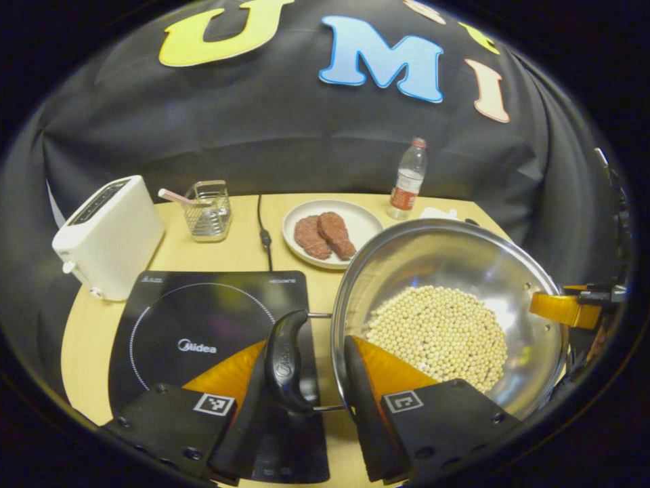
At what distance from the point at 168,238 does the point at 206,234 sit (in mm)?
113

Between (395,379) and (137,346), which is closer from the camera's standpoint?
(395,379)

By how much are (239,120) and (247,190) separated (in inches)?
8.52

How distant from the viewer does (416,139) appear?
0.390m

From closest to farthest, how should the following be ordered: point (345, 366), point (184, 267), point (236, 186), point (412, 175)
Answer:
point (345, 366)
point (184, 267)
point (412, 175)
point (236, 186)

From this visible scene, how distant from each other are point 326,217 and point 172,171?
0.424 meters

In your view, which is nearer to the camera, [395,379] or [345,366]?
[395,379]

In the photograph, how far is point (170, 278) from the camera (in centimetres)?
25.8

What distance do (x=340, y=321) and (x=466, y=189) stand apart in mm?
723

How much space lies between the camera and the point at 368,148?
0.501 metres

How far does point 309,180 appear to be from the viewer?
552 millimetres

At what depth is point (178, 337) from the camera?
0.194 m

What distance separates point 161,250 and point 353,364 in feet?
1.476

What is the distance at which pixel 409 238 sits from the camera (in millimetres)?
214

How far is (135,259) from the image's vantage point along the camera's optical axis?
276 millimetres

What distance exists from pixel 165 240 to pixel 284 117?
0.419 meters

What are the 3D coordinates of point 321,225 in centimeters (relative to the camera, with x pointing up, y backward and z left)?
(4.1, -41.8, 0.7)

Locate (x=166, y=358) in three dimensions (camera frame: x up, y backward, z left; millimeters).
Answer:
(-154, -168, 181)

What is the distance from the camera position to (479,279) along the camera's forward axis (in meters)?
0.227

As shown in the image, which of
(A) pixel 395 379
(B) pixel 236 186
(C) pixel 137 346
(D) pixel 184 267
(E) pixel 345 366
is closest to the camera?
(A) pixel 395 379

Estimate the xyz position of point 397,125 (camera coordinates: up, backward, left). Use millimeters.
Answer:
(340, -451, -194)

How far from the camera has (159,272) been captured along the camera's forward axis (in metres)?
0.263
